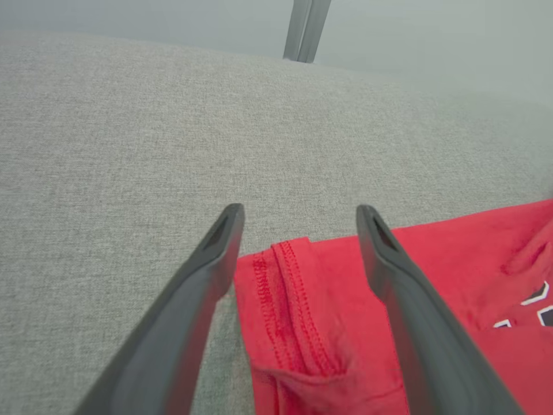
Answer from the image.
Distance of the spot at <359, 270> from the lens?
About 17.3 cm.
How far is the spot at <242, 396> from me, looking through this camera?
About 13.0 cm.
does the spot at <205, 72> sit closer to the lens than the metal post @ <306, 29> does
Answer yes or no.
Yes.
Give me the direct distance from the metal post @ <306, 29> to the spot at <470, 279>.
About 60.7 cm.
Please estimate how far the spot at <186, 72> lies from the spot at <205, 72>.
About 1.9 cm.
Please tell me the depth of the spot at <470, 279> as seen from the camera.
About 18.3 cm.
